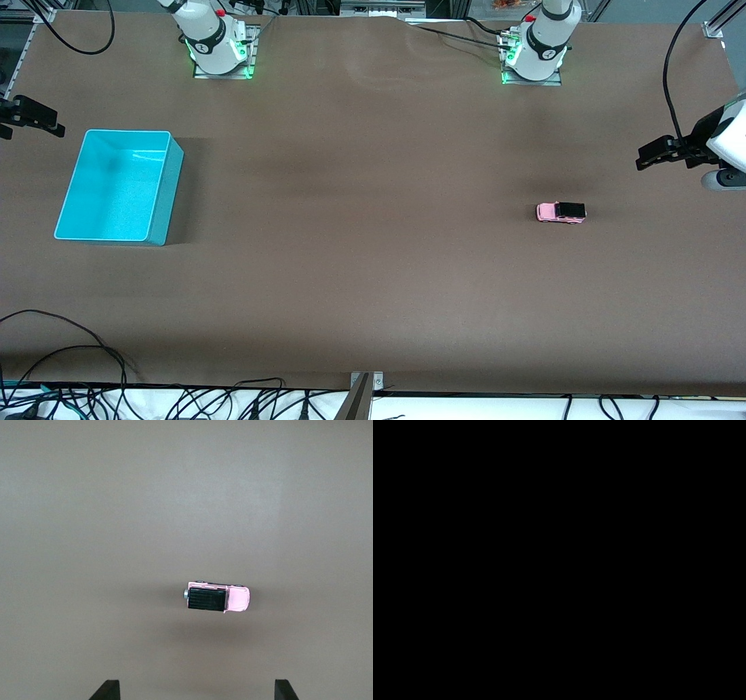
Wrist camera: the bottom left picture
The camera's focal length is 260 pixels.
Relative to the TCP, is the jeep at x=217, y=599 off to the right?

Yes

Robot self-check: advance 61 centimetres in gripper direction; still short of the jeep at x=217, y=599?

No

